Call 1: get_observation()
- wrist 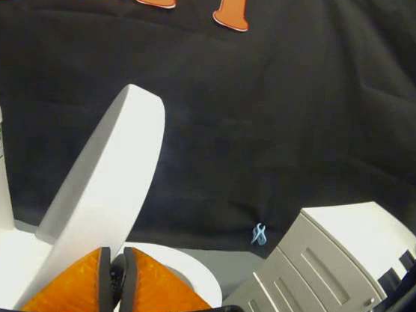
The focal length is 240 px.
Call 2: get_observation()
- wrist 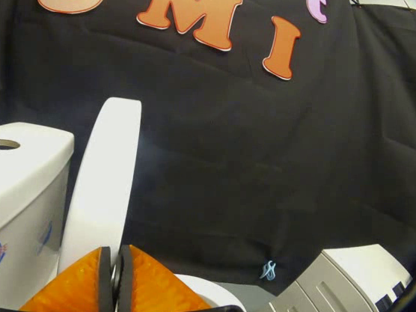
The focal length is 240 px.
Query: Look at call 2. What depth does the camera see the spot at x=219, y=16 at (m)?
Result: around 0.86 meters
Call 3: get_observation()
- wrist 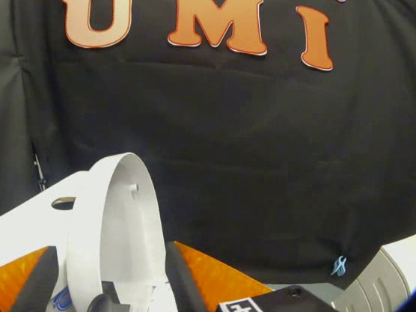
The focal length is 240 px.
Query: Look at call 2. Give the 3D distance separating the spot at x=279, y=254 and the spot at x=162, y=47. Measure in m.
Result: around 1.34 meters
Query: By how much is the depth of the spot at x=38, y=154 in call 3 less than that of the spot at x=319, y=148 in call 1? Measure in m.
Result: 0.36 meters
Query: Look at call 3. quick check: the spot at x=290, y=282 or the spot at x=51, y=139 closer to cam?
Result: the spot at x=51, y=139
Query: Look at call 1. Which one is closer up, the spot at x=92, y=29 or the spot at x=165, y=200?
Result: the spot at x=92, y=29
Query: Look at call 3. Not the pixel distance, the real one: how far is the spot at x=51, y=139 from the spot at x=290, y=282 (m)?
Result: around 1.52 meters
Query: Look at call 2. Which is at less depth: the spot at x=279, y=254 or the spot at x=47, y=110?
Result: the spot at x=47, y=110
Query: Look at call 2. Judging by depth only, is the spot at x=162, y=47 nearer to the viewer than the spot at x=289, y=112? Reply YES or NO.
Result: YES
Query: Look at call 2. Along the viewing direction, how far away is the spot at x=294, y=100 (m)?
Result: around 1.05 meters
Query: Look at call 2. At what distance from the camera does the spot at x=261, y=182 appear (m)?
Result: around 1.10 meters
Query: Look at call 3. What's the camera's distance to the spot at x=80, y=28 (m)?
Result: around 0.79 meters
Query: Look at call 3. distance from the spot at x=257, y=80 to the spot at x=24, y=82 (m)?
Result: around 0.98 meters
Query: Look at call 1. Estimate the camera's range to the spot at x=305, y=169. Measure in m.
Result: around 1.27 meters
